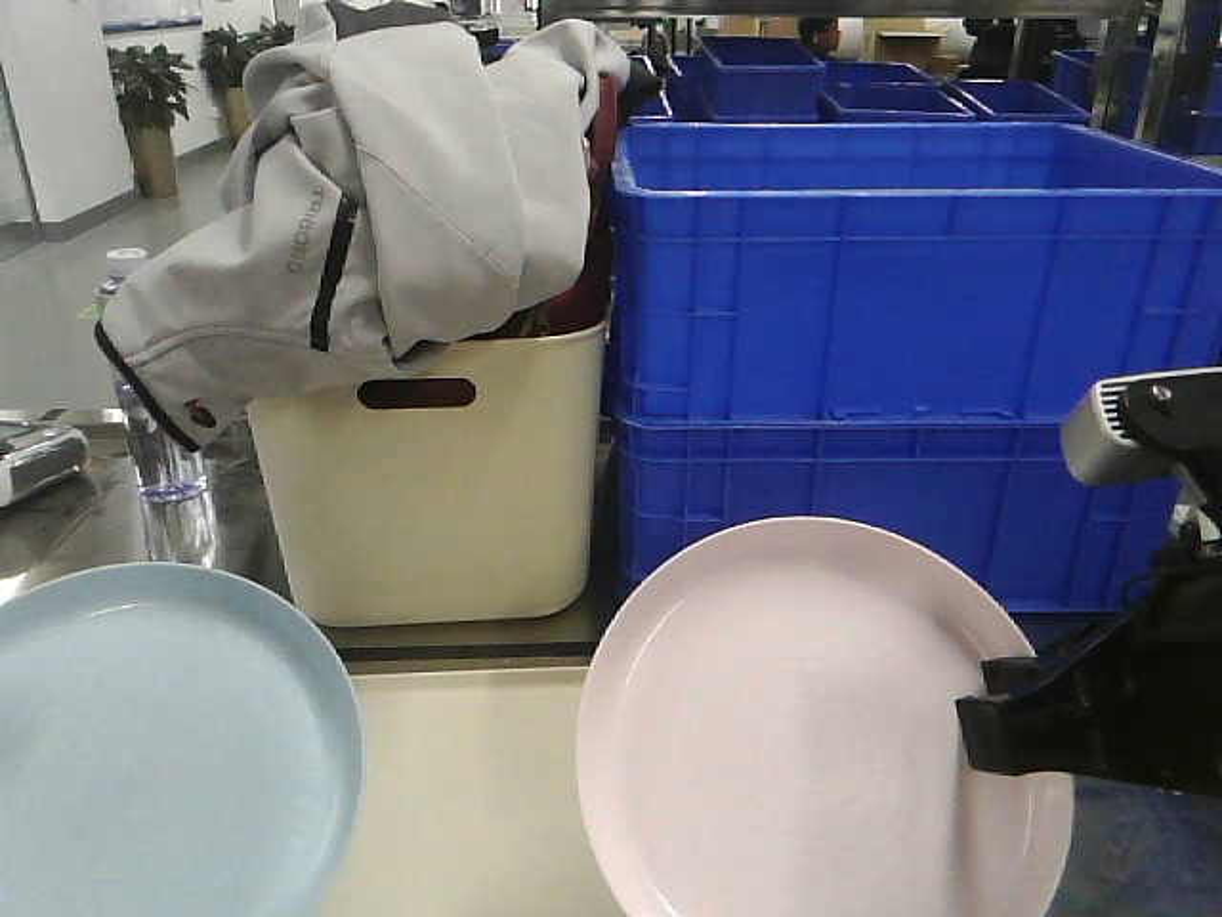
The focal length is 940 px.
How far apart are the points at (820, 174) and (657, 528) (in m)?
0.398
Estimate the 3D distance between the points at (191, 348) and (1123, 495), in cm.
63.7
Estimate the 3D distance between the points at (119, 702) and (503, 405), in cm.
30.1
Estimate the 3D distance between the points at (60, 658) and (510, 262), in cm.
29.3
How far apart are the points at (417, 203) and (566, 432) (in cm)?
20.6
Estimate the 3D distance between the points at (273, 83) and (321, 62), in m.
0.083
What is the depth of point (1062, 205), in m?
0.596
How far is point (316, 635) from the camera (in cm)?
43.2
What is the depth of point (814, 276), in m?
0.616
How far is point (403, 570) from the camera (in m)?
0.680
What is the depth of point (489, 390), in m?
0.627
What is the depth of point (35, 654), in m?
0.404
